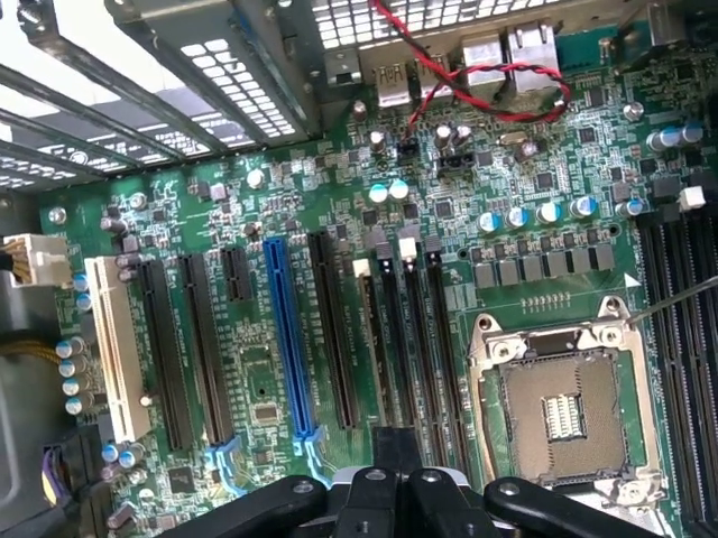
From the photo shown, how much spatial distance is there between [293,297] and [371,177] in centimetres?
6.6

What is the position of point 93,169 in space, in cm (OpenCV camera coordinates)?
(-12.0, -4.7, 19.9)

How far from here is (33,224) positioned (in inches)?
8.45

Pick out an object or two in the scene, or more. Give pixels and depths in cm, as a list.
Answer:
- empty processor socket (558, 415): 19.8 cm

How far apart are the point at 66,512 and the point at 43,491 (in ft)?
0.165

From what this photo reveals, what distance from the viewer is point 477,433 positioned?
0.660 feet

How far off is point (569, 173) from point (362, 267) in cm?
10.2

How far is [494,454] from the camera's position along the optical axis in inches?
7.89

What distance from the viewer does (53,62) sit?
111 mm

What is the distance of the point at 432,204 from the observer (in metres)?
0.201

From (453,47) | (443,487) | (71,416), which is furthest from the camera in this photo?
(71,416)

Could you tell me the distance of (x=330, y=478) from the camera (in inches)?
8.17

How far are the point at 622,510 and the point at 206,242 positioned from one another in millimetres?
223

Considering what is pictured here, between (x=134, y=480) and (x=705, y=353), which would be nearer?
(x=705, y=353)

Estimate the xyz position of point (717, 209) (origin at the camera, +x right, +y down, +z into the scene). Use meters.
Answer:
(0.144, -0.026, 0.175)

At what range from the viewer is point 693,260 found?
0.190 m

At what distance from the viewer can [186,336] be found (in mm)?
212
